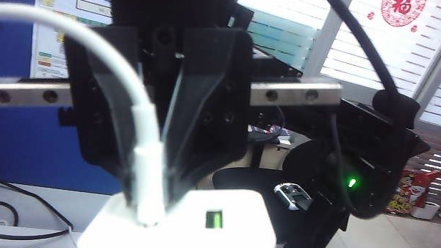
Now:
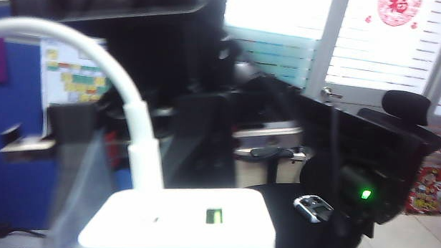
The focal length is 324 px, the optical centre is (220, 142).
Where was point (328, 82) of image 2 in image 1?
[323, 74]
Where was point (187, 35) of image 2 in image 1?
moved
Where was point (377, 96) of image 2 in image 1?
[368, 94]
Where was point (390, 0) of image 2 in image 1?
out of view
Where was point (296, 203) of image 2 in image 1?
[276, 189]
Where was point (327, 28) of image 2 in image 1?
[329, 19]
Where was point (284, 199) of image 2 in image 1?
[266, 184]
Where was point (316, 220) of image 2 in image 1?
[295, 207]
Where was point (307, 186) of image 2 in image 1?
[289, 174]
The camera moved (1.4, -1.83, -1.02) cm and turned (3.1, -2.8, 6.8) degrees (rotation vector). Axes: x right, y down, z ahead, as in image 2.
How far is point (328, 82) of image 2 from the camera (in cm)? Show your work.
In image 1: (323, 74)
Lens distortion: small
With the camera's turn undone = (323, 74) rotated by (-3.1, 2.8, -6.8) degrees = (332, 78)
Parallax in x = 332 - 328 = 4 px, too small to triangulate
Estimated depth ≈ 195.5 cm
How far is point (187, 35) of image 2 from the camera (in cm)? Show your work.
In image 1: it moved, so can't triangulate
Estimated depth ≈ 17.3 cm
